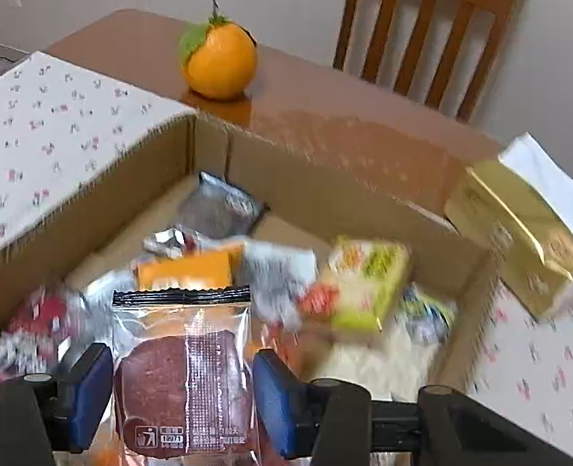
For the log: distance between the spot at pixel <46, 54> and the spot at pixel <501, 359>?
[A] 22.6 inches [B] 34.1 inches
A
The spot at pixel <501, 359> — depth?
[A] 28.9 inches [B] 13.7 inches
B
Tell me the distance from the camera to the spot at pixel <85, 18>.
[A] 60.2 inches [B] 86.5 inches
A
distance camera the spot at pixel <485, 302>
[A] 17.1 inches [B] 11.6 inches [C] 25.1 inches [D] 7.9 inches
B
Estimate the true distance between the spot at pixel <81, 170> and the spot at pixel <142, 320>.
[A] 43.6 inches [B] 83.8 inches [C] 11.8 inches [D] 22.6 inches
C
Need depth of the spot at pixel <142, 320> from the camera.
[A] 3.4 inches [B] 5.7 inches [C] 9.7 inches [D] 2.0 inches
B
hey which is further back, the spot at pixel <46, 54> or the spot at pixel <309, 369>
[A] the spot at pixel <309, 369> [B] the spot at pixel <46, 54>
B
